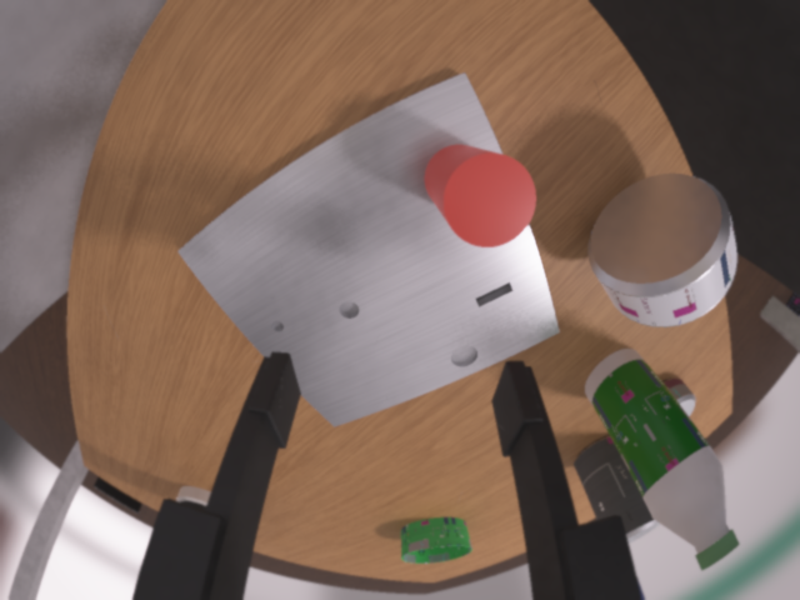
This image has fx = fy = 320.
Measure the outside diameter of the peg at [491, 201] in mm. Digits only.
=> 34
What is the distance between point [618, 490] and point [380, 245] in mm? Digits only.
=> 324
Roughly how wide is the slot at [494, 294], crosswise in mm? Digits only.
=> 7
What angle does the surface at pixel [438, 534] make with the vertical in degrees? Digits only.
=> 3
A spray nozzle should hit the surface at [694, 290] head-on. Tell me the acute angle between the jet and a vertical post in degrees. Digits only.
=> 21
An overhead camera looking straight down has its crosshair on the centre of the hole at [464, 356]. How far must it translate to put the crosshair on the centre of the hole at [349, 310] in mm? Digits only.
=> 79
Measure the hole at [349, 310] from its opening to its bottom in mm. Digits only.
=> 5
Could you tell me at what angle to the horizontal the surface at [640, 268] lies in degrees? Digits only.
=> 90
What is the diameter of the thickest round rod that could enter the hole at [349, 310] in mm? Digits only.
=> 11
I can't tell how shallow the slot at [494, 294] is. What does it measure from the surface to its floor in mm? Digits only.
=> 7
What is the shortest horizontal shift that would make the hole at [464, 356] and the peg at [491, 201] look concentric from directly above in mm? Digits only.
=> 110
